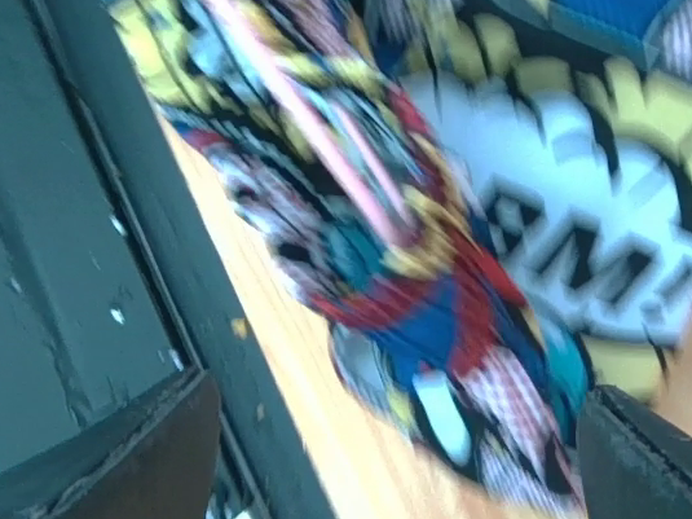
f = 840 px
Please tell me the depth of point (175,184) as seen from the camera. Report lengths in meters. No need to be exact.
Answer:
0.43 m
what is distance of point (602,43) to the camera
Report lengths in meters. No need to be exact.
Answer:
0.32 m
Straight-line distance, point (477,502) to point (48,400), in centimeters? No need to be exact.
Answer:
22 cm
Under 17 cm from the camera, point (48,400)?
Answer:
nope
